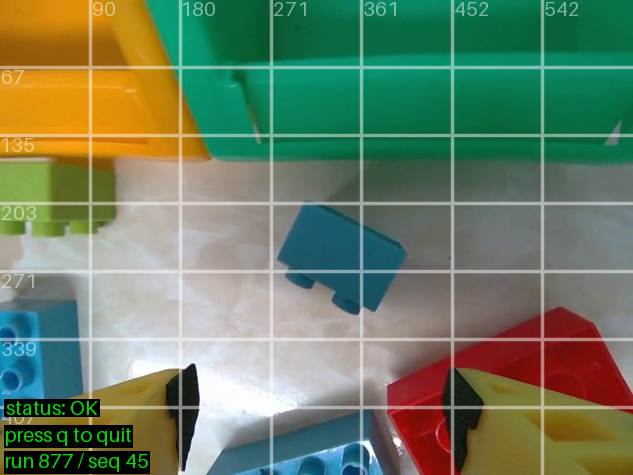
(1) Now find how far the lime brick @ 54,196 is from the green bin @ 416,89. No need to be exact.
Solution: 0.11 metres
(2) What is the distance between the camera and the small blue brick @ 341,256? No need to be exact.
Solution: 0.11 metres
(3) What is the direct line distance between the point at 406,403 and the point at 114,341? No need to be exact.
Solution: 0.12 metres
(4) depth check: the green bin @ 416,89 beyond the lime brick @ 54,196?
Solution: nope
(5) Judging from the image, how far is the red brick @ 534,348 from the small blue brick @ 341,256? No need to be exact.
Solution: 0.06 metres
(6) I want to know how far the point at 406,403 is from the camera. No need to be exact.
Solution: 0.12 metres
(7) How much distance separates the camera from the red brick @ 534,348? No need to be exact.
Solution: 0.11 metres
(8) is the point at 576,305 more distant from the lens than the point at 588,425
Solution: yep
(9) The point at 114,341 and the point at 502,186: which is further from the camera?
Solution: the point at 114,341
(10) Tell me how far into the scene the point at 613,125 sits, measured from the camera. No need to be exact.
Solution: 0.09 metres
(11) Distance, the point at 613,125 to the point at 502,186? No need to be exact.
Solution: 0.04 metres
